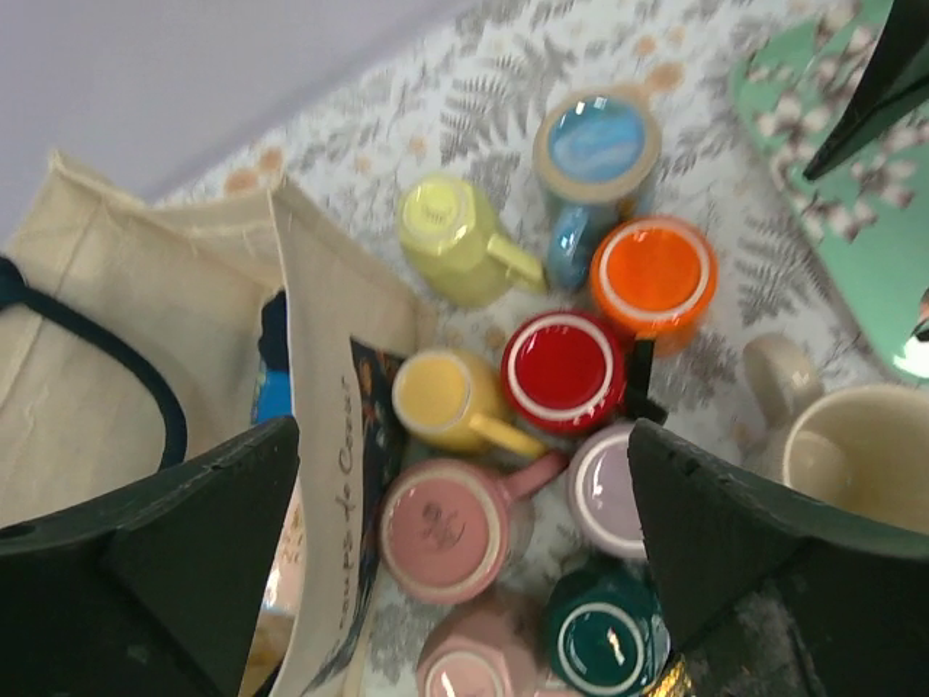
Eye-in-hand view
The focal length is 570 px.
In this photo, which edge of the cream mug seen at (x=857, y=450) faces toward the teal mug seen at (x=607, y=639): right or left?
left
In the camera's view, which way would the teal mug seen at (x=607, y=639) need to slide to line up with the cream mug seen at (x=857, y=450): right or left?
right
To move the tote bag seen at (x=131, y=349) toward the middle of the image, do I slide it right or left?
right
In a NumPy image array indexed as img[row, col] with row 0 at the top, is the row index of the cream mug seen at (x=857, y=450) larger than that of the teal mug seen at (x=607, y=639)?
no
